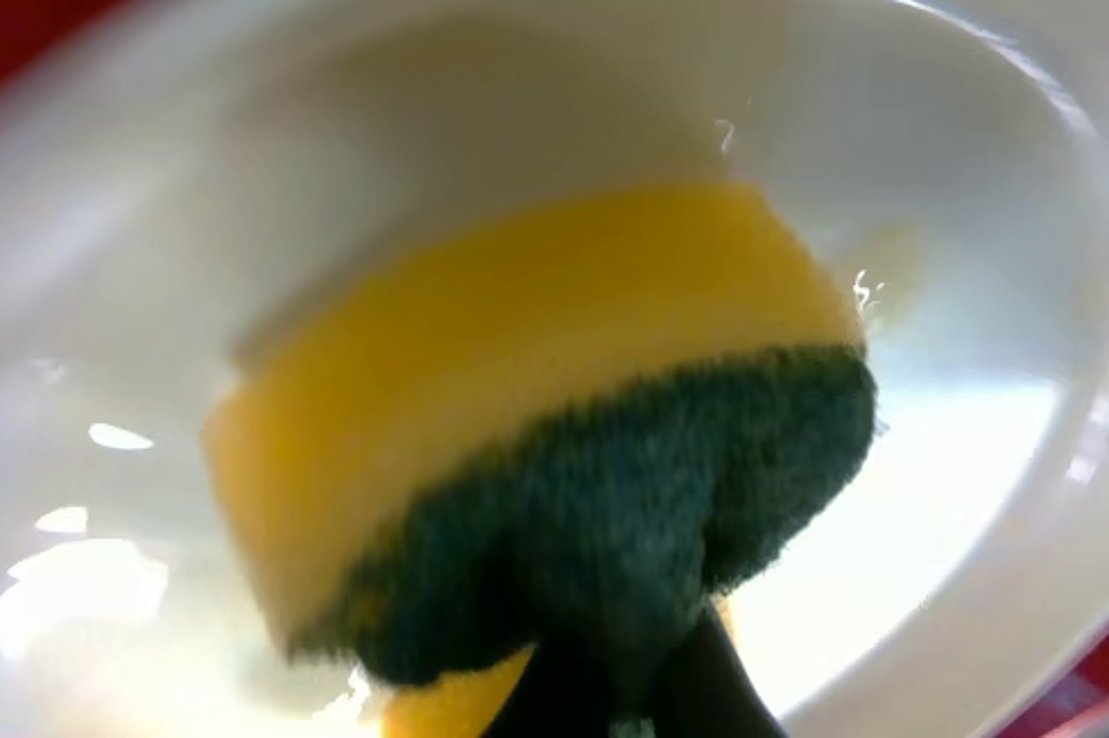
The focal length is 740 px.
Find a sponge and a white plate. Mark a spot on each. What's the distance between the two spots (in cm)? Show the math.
Sponge: pixel (530, 444), depth ~ 7.4 cm
White plate: pixel (1003, 103), depth ~ 8.8 cm
Difference across the image ~ 6.7 cm
Depth difference = 8.8 - 7.4 = 1.4 cm
Straight-line distance = sqrt(difference across the image**2 + depth difference**2) = sqrt(6.7**2 + 1.4**2) = 6.8 cm
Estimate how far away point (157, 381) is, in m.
0.073
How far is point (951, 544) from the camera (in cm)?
14.3
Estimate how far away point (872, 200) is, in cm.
8.9
